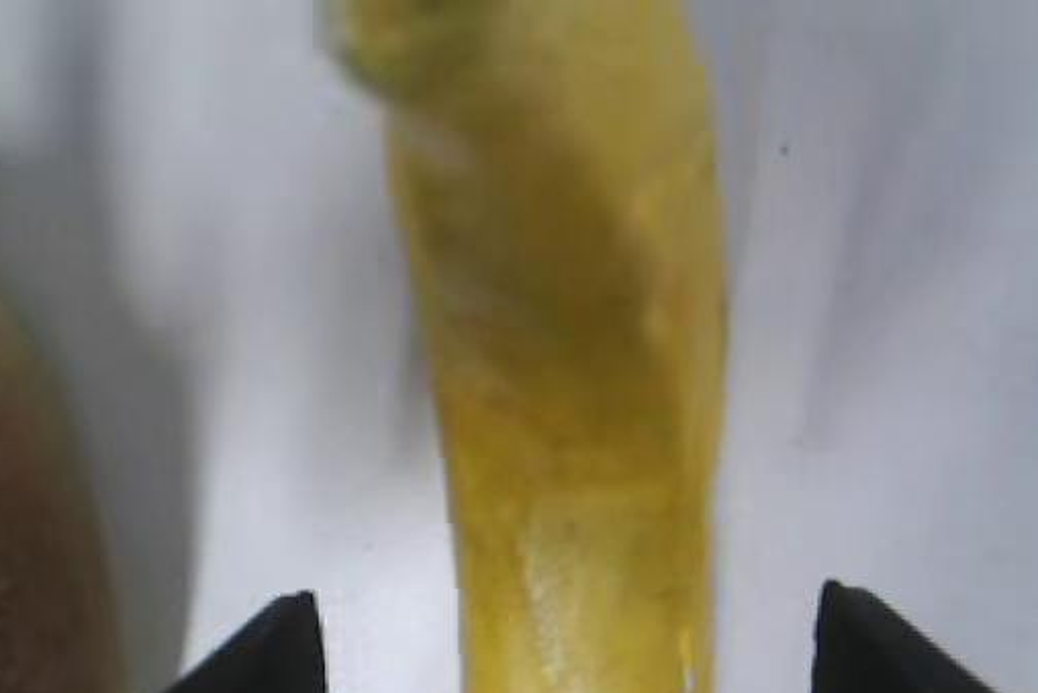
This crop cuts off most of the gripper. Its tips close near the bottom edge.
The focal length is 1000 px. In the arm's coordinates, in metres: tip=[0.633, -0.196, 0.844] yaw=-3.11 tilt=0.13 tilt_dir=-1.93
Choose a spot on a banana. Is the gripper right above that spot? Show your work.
Banana: pixel (575, 512)
Going straight down, the gripper lands at: (561, 607)
Error right in the image ≈ 0.002 m
Error up in the image ≈ 0.014 m
Image right, in the arm's axes = (cos(yaw), sin(yaw)) = (cos(-3.11), sin(-3.11)) = (-1.000, -0.032)
Image up, in the arm's axes = (-sin(yaw), cos(yaw)) = (0.032, -1.000)
Move = error right × image right + error up × image up = 0.002 × (-1.000, -0.032) + 0.014 × (0.032, -1.000) = (-0.002, -0.014) m
Target = tip + move = (0.633, -0.196) + (-0.002, -0.014) = (0.631, -0.210) m
Distance to move = √((-0.002)² + (-0.014)²) = 0.014 m
Lined up (within 0.02 m)? 0.014 < 0.02, so yes
